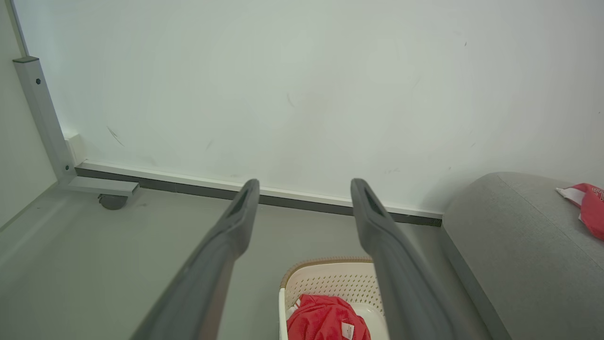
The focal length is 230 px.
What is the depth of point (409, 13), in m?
0.510
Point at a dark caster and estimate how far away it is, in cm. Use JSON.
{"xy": [111, 202], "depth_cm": 60.7}
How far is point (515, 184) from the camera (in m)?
0.568
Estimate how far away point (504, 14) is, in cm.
51.4
